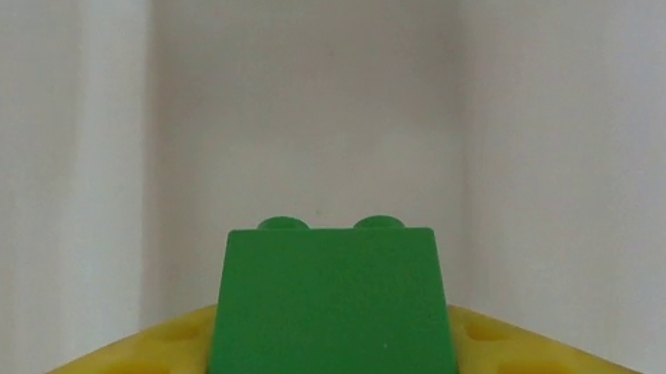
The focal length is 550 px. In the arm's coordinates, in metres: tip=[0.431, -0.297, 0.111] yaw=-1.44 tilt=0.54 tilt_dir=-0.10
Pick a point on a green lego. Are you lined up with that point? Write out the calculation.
Green lego: pixel (334, 334)
Going straight down, the gripper lands at: (333, 339)
Error right in the image ≈ -0.003 m
Error up in the image ≈ 0.007 m
Image right, in the arm's axes = (cos(yaw), sin(yaw)) = (cos(-1.44), sin(-1.44)) = (0.130, -0.991)
Image up, in the arm's axes = (-sin(yaw), cos(yaw)) = (0.991, 0.130)
Move = error right × image right + error up × image up = -0.003 × (0.130, -0.991) + 0.007 × (0.991, 0.130) = (0.007, 0.004) m
Target = tip + move = (0.431, -0.297) + (0.007, 0.004) = (0.438, -0.293) m
Length of the move = √(0.007² + 0.004²) = 0.008 m
Lined up (within 0.02 m)? 0.008 < 0.02, so yes
